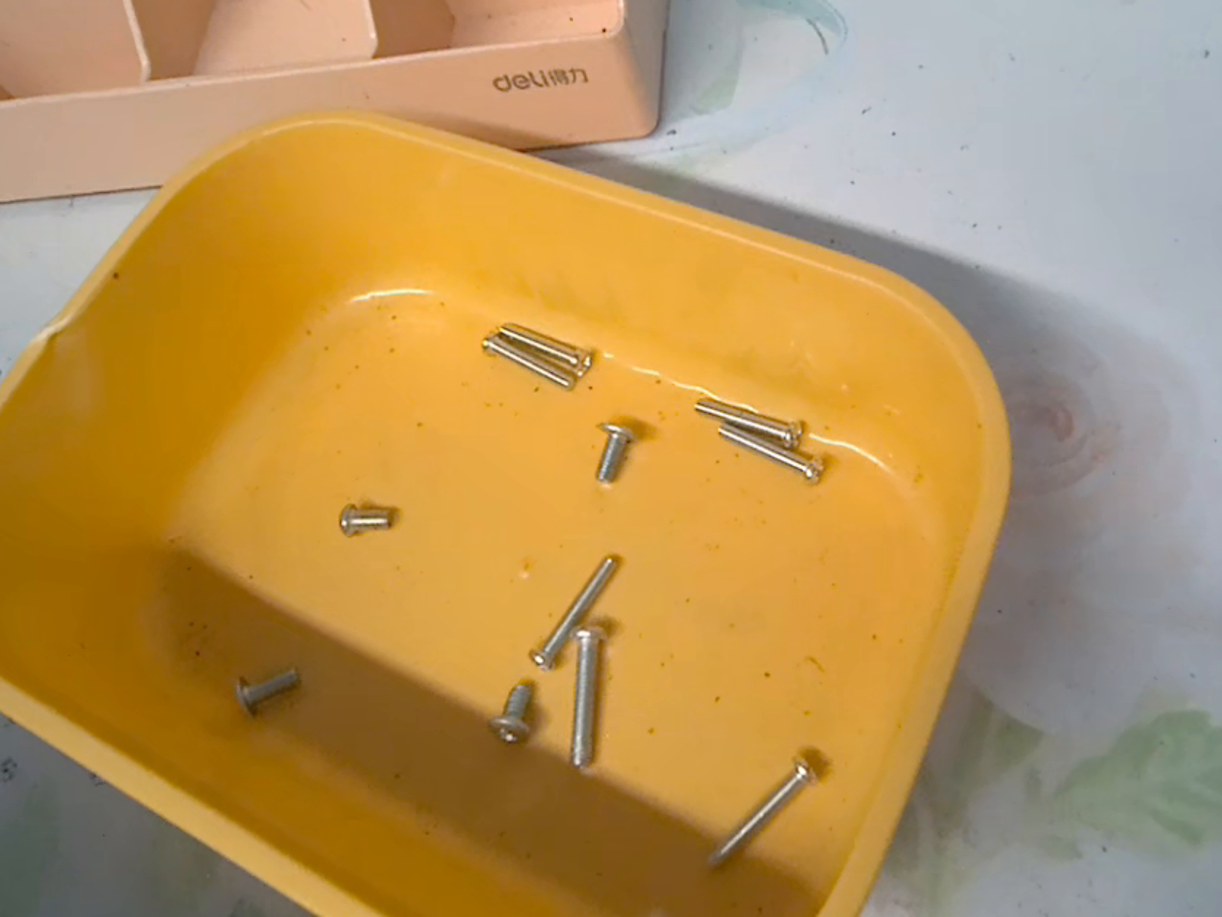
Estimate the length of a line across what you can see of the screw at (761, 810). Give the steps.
Physical span: about 3.7 cm
Opposite edges: (708, 865), (818, 754)
Span in pixels = sqrt((818 - 708)^2 + (865 - 754)^2) = 156 px
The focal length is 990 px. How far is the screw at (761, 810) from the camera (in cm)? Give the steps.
Distance from the camera = focal length * physical span / span in pixels = 990 * 3.7 / 156 = 23.5 cm
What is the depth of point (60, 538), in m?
0.274
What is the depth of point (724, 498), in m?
0.289
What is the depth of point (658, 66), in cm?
36.1
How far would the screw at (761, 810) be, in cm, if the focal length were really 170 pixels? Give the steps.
Distance from the camera = focal length * physical span / span in pixels = 170 * 3.7 / 156 = 4.0 cm
